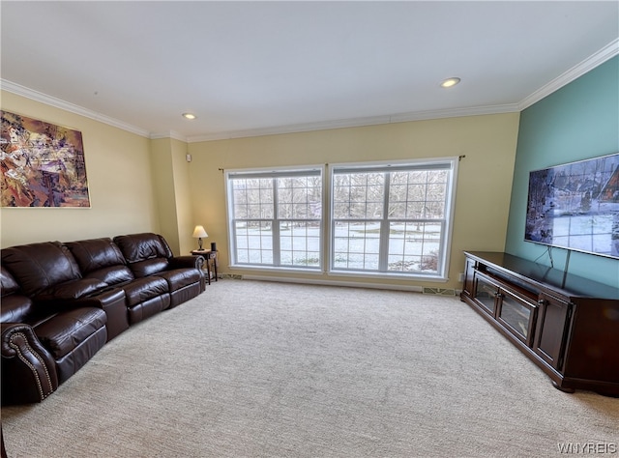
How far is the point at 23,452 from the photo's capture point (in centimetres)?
120

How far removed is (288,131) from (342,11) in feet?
7.14

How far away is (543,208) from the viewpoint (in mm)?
2320

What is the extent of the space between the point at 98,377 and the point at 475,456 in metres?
2.61

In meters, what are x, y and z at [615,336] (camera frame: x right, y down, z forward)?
(2.10, 0.74, 1.51)

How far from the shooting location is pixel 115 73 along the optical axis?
81.4 inches

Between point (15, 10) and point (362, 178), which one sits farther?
point (362, 178)

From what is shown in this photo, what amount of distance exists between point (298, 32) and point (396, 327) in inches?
112

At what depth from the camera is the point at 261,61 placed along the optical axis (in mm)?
1919

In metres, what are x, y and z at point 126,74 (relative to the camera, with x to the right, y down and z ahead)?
(-1.73, -1.46, 2.08)

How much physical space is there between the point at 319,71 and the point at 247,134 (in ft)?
6.51

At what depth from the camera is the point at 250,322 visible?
2.57 m

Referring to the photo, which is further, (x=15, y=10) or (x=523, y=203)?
(x=523, y=203)

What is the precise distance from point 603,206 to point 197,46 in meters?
3.47

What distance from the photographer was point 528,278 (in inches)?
76.2

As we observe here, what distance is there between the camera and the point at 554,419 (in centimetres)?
138

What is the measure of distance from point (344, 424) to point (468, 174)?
3.24 meters

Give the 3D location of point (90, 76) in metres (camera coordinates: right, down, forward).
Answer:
(-2.09, -1.46, 2.11)

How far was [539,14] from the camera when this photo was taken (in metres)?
1.46

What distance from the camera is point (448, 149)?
3.04 metres
